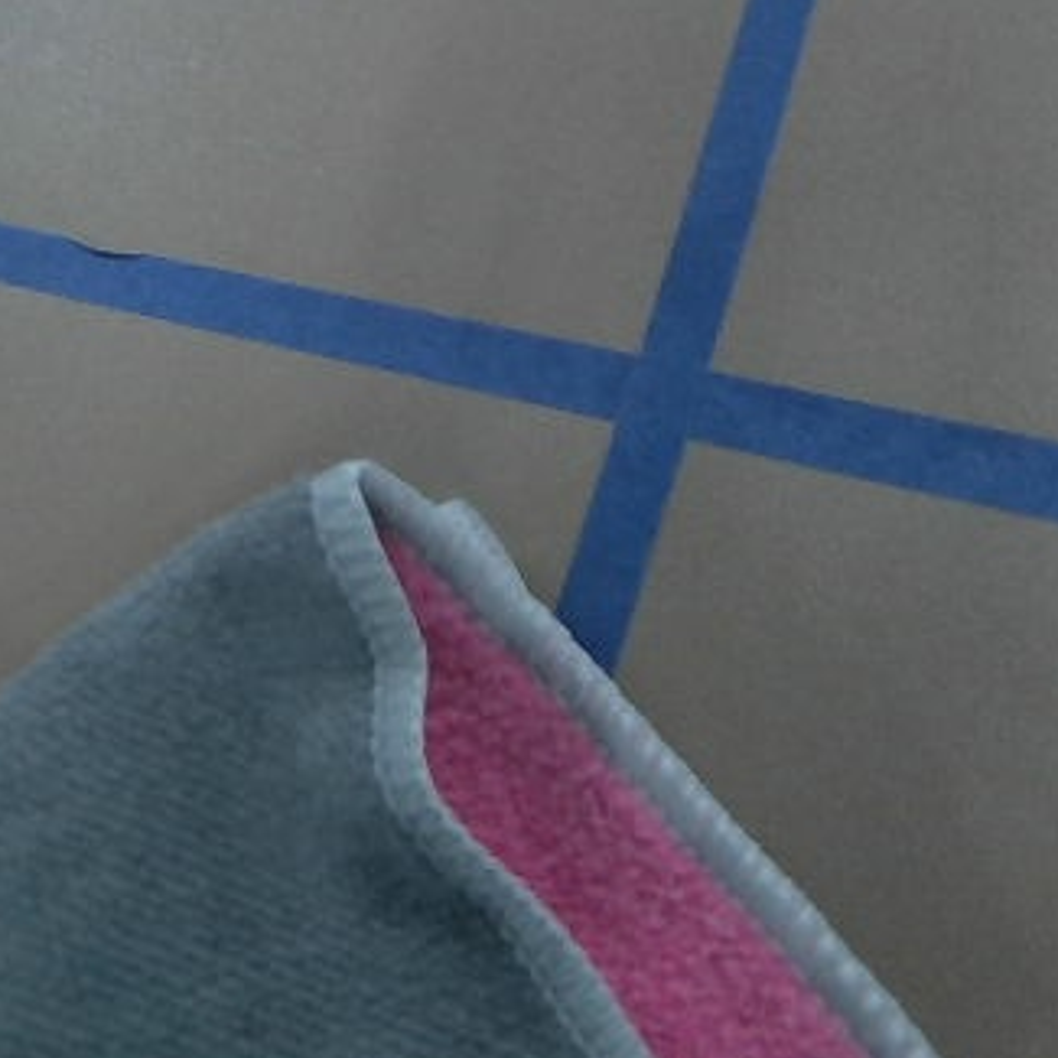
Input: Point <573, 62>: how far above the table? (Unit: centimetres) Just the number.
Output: 0.0
